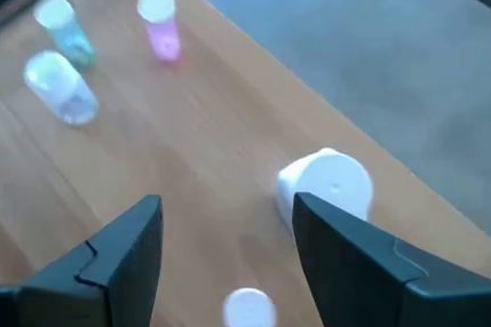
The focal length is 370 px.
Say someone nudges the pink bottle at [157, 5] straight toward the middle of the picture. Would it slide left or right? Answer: right
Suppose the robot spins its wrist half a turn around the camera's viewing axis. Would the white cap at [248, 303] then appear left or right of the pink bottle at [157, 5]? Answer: left
